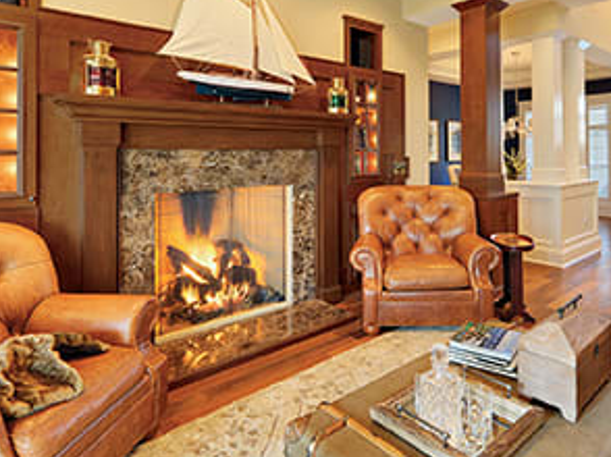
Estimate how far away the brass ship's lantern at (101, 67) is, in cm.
240.4
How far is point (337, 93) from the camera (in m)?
3.609
